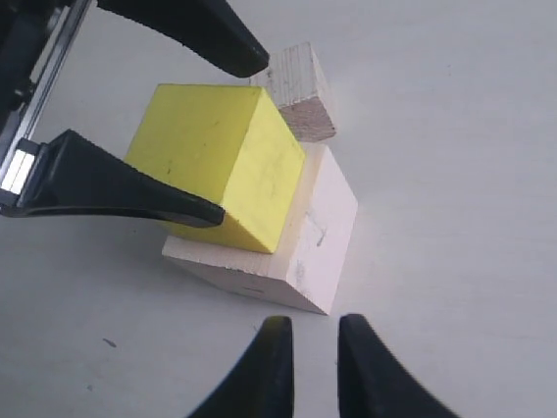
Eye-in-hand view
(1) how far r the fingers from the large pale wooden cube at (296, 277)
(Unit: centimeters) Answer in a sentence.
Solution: Distance is 13.7 cm.
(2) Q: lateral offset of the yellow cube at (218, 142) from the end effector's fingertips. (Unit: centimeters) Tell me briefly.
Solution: 4.1 cm to the left, roughly.
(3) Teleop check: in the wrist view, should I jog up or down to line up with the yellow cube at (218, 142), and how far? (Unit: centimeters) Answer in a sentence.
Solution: That's 3.0 cm up, gripper frame.
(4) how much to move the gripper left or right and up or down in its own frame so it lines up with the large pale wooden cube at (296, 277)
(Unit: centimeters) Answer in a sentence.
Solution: Shift 0.7 cm to the left and 4.6 cm down.
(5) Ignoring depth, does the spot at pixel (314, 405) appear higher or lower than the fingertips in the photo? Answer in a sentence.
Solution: The spot at pixel (314, 405) is lower in the photo.
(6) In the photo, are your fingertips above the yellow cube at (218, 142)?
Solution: No.
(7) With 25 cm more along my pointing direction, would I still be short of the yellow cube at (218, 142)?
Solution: no
